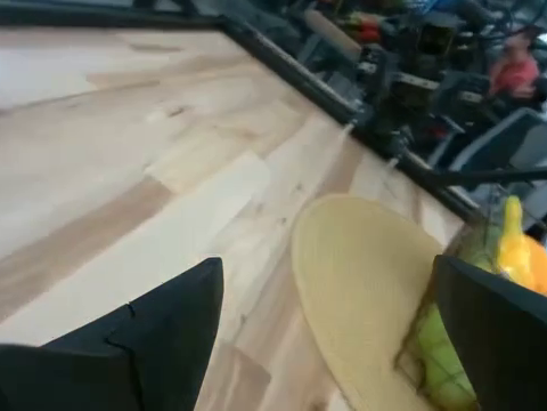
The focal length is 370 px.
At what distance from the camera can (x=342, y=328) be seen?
11.71 inches

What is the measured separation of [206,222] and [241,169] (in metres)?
0.105

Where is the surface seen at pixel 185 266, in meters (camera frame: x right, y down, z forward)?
(-0.061, 0.043, 0.261)

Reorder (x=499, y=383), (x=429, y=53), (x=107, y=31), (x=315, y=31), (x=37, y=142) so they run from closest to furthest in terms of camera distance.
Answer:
(x=499, y=383) < (x=37, y=142) < (x=107, y=31) < (x=429, y=53) < (x=315, y=31)

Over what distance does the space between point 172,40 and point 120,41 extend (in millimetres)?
111

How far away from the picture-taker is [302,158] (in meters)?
0.500

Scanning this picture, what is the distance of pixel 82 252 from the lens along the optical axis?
8.92 inches

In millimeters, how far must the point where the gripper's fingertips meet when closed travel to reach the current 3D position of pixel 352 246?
302

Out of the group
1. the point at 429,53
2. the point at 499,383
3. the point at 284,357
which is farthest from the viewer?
the point at 429,53

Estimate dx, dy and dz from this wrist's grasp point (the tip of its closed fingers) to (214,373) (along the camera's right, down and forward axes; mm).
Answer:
(-50, 77, 106)

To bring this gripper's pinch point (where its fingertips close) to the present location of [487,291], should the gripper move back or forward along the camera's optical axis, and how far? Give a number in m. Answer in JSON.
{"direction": "back", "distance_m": 0.031}

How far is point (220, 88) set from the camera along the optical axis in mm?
518

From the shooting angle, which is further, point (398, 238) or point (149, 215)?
point (398, 238)

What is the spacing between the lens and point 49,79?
1.076ft

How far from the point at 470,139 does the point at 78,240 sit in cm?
252.3

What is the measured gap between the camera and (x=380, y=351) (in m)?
0.302

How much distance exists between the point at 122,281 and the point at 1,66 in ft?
0.712

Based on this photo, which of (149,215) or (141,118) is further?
(141,118)

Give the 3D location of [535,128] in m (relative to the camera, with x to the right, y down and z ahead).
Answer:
(1.618, -0.476, 2.181)

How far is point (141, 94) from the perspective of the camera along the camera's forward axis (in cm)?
39.3

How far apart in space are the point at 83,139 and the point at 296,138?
1.011ft

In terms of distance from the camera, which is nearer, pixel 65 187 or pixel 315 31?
pixel 65 187

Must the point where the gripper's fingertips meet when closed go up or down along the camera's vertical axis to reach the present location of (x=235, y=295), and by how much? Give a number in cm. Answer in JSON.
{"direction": "down", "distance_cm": 4.4}

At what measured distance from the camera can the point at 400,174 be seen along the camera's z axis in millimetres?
700

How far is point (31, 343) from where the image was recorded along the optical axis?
178 millimetres

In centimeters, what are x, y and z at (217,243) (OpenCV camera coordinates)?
(-4.4, 3.0, 29.4)

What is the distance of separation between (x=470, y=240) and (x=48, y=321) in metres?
0.374
